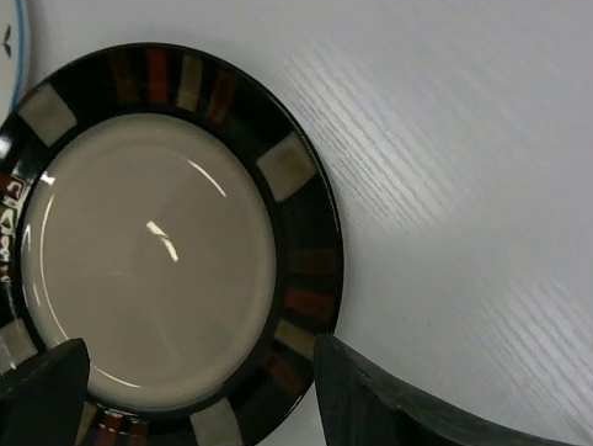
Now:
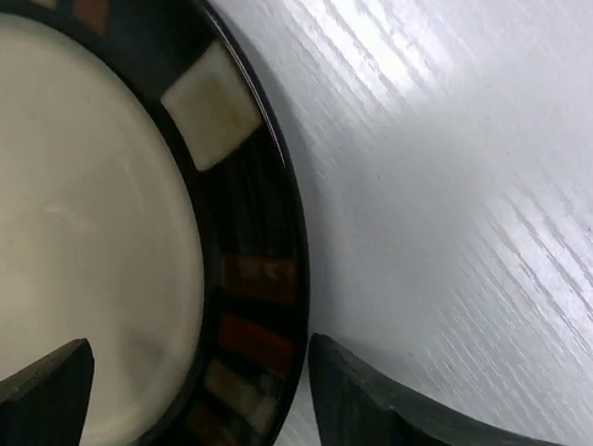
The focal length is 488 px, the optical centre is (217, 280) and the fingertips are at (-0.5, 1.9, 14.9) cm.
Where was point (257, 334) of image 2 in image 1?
[310, 299]
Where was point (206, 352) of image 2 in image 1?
[276, 316]
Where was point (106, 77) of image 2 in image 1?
[221, 150]
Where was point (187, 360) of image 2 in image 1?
[260, 325]
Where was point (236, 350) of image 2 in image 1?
[297, 309]
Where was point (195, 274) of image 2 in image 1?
[269, 270]
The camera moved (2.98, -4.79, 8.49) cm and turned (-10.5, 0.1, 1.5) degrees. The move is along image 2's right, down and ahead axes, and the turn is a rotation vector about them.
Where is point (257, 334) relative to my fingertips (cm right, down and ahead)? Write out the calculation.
Match in image 1: (310, 299)
Lens distortion: small
Corrected for the turn = (310, 299) rotated by (10.5, -0.1, -1.5) degrees = (309, 207)
Parallax in y = 207 - 334 = -127 px
Pixels from centre = 207 - 280 = -73 px
Depth = (focal length × move down - pixels from centre × move ahead) / parallax = (488 × (-4.79) - (-73) × 8.49) / (-127) = (-2337.52 - (-619.77)) / (-127) = -1717.75 / (-127) = 13.5 cm
Right of the camera = (x - centre x) × depth / focal length = (257 - 217) × 13.5 / 488 = 1.1 cm
Down from the camera = (y - centre y) × depth / focal length = (334 - 280) × 13.5 / 488 = 1.5 cm
Offset = (right, down, depth) - fingertips = (1.1, 1.5, 13.5) - (-0.5, 1.9, 14.9) = (1.6, -0.4, -1.4) cm
Between the fingers? maybe
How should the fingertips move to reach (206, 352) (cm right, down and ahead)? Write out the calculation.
Match in image 1: (276, 316)
Lens distortion: small
Corrected for the turn = (276, 316) rotated by (10.5, -0.1, -1.5) degrees = (275, 225)
Parallax in y = 225 - 352 = -127 px
Pixels from centre = 225 - 280 = -55 px
Depth = (focal length × move down - pixels from centre × move ahead) / parallax = (488 × (-4.79) - (-55) × 8.49) / (-127) = (-2337.52 - (-466.95)) / (-127) = -1870.57 / (-127) = 14.7 cm
Right of the camera = (x - centre x) × depth / focal length = (206 - 217) × 14.7 / 488 = -0.3 cm
Down from the camera = (y - centre y) × depth / focal length = (352 - 280) × 14.7 / 488 = 2.2 cm
Offset = (right, down, depth) - fingertips = (-0.3, 2.2, 14.7) - (-0.5, 1.9, 14.9) = (0.2, 0.3, -0.2) cm
Between the fingers? yes
